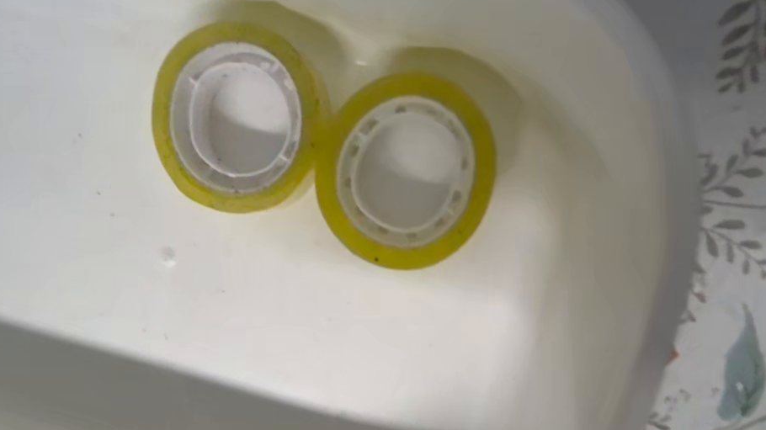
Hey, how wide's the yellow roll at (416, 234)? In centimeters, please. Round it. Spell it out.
Five centimetres.
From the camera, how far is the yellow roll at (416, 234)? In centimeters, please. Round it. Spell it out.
Fifteen centimetres.
